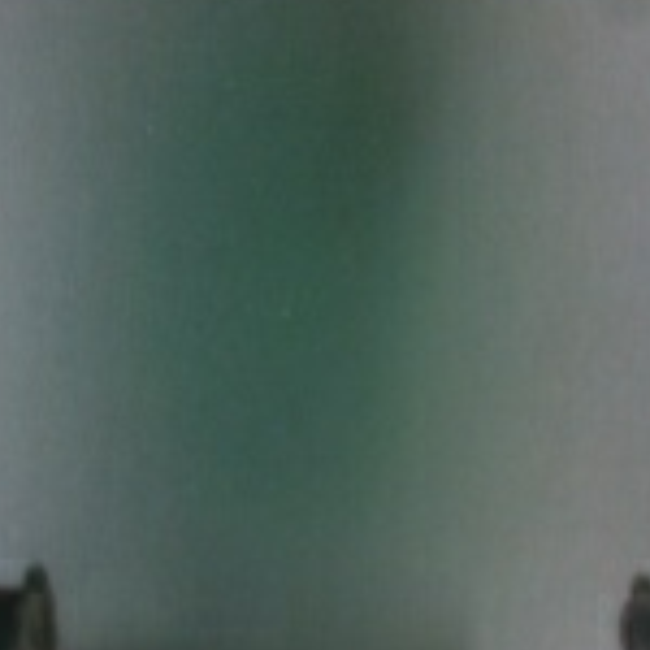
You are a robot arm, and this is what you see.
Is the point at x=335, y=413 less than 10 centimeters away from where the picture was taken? no
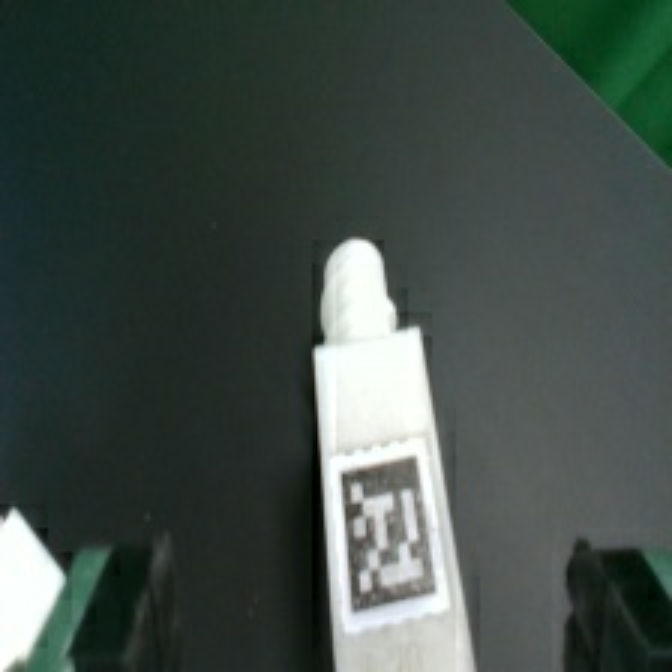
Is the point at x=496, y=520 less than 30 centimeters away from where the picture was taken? yes
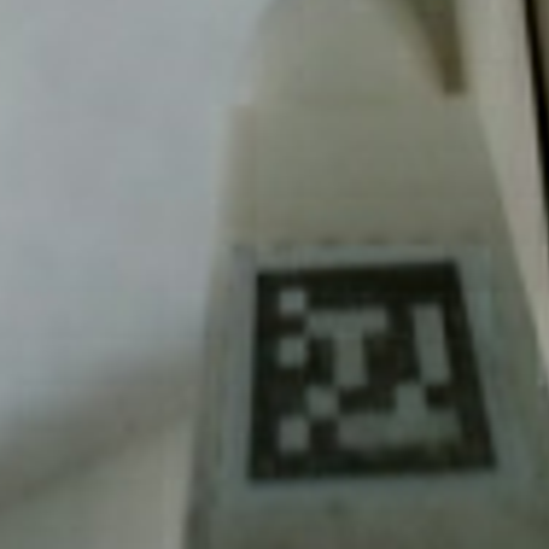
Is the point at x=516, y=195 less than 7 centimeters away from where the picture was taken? no
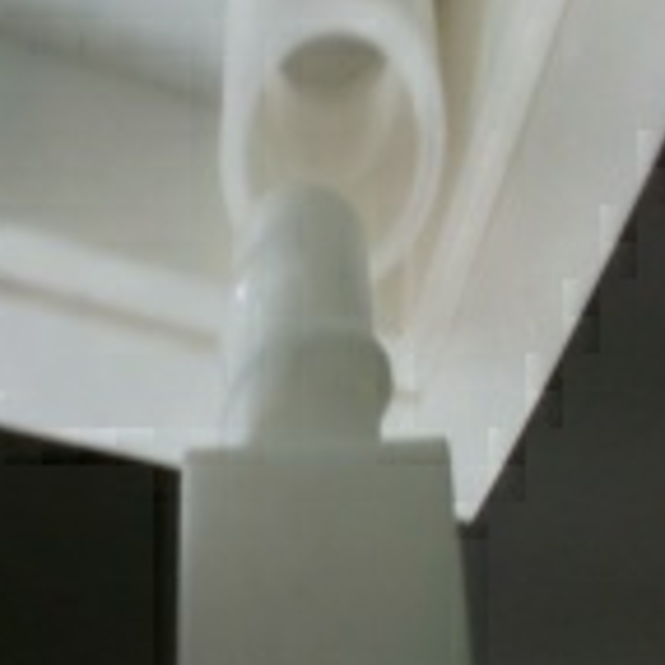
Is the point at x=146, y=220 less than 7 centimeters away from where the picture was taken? no
